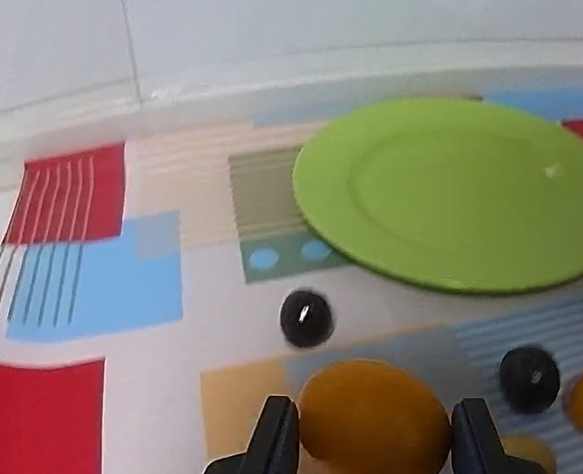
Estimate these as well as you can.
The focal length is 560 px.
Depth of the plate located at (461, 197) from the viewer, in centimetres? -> 34.6
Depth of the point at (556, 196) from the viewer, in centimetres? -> 33.8
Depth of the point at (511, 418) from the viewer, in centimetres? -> 22.2
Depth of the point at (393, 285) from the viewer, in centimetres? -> 29.4
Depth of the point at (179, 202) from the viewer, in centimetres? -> 37.2
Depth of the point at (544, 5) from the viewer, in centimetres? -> 41.3
